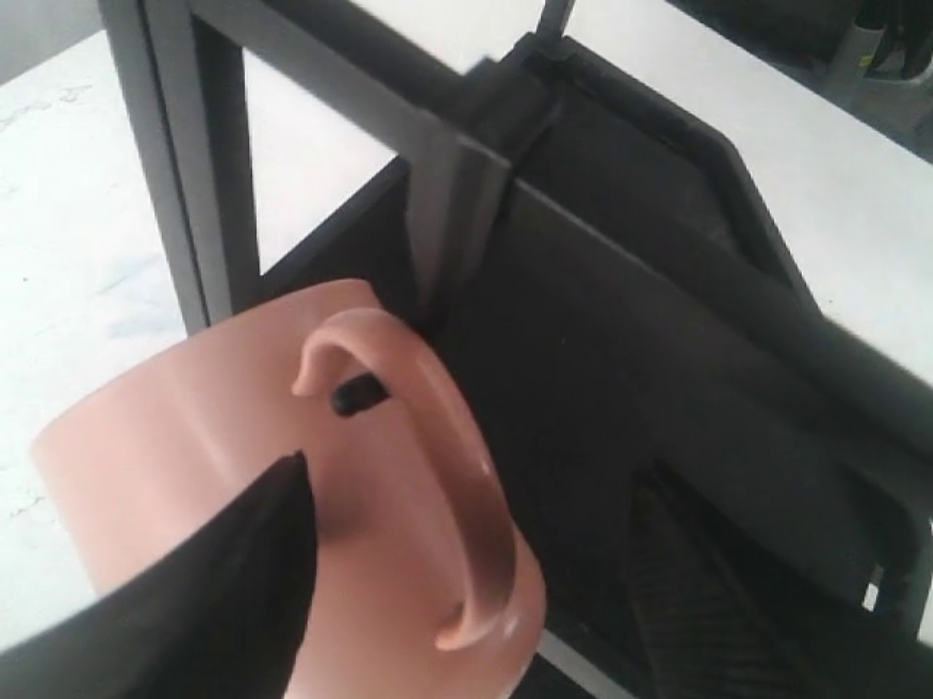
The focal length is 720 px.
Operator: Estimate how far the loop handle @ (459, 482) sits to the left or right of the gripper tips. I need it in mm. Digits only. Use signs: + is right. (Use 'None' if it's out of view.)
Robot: -2
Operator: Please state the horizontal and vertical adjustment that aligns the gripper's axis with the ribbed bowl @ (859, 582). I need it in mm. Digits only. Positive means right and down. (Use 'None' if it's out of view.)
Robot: None
